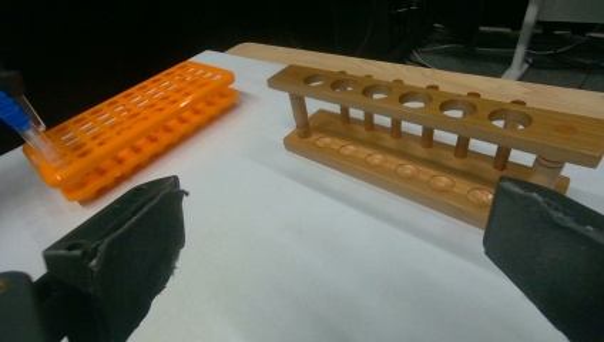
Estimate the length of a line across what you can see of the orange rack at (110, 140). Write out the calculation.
Physical span ≈ 24.0 cm
Edges: (43, 180), (229, 71)
Apparent span = √((229 − 43)² + (180 − 71)²) = 216 px
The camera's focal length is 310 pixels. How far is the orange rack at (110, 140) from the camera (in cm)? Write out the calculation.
Depth = focal length × physical span ÷ apparent span = 310 × 24.0 ÷ 216 = 34.4 cm
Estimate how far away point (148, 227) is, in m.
0.071
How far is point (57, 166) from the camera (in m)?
0.313
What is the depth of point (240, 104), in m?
0.443
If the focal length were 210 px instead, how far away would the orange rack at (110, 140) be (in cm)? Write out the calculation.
Depth = focal length × physical span ÷ apparent span = 210 × 24.0 ÷ 216 = 23.3 cm
